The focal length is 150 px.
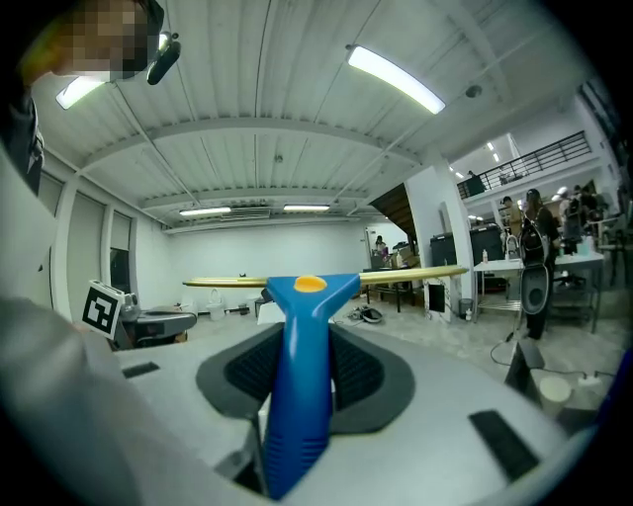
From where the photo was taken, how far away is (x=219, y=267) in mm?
3969

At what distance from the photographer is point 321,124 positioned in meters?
1.581

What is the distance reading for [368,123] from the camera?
1.563m

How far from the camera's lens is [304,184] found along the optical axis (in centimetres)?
311.6

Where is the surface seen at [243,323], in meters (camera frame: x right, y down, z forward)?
(-1.481, 1.636, 3.109)

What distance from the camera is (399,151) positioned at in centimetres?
200.6

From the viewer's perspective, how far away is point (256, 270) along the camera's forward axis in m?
4.281

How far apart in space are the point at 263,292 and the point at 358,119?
11.713 feet

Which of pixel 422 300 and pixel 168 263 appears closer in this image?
pixel 422 300

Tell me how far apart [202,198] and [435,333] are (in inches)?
180.75

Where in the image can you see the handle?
(296, 395)

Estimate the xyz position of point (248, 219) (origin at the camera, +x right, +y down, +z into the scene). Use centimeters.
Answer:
(-164.7, -91.7, 394.2)

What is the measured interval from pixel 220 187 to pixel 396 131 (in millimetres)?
3284

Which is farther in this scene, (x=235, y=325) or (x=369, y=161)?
(x=235, y=325)

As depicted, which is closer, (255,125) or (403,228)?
(255,125)

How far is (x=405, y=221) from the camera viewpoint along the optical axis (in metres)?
4.059

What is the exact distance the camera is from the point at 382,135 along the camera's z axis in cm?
179.3

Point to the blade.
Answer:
(326, 280)

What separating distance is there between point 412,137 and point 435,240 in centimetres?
188.4
